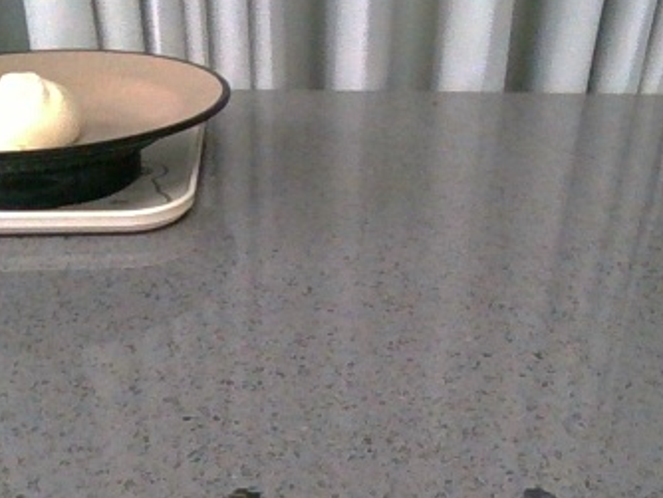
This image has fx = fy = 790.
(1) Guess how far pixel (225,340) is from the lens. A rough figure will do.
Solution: 32 centimetres
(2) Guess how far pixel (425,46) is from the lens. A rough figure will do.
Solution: 72 centimetres
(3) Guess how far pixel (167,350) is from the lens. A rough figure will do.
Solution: 32 centimetres
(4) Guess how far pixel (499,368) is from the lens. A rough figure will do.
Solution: 31 centimetres
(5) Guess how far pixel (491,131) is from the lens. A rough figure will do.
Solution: 60 centimetres
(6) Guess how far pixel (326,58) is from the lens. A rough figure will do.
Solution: 71 centimetres
